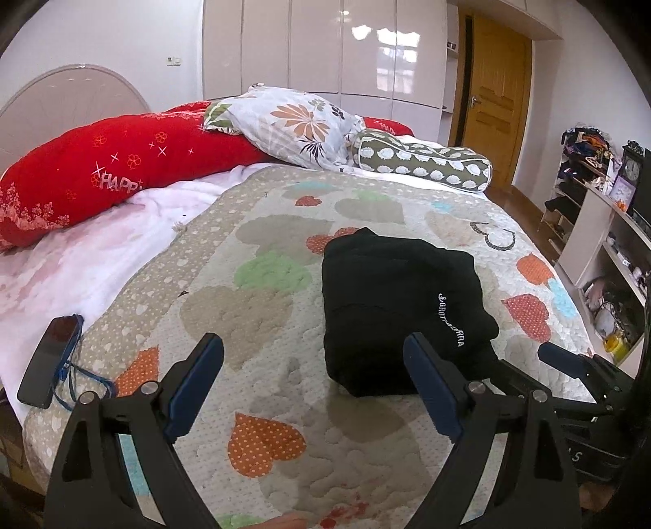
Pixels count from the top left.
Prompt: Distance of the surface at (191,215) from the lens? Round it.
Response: It's roughly 43 centimetres from the lens.

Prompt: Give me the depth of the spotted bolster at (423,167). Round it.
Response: Its depth is about 60 centimetres.

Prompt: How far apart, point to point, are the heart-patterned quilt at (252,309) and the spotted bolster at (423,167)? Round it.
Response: Best guess: 58 centimetres.

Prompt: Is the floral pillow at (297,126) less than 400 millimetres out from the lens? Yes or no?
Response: No

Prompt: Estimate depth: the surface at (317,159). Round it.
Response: The camera is 62 centimetres from the surface at (317,159).

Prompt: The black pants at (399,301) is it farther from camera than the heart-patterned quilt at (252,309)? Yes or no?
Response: No

